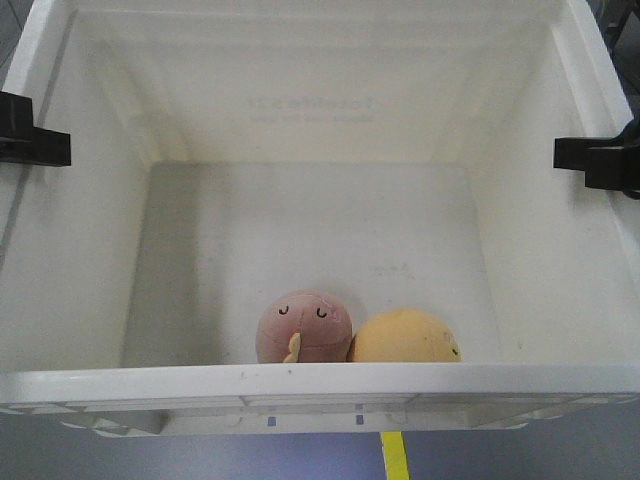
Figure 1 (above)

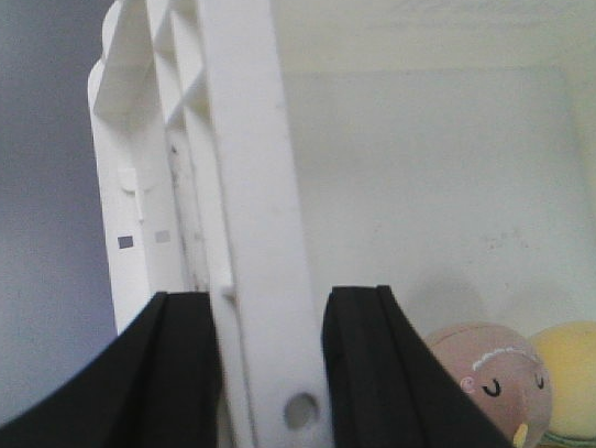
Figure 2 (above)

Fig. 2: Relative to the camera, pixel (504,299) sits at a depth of 41.0 cm.
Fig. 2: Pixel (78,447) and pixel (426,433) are 4.2 cm apart.
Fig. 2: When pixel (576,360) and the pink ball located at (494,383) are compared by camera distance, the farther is pixel (576,360).
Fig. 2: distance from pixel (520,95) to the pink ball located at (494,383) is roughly 24.3 cm
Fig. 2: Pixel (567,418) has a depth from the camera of 32.0 cm.
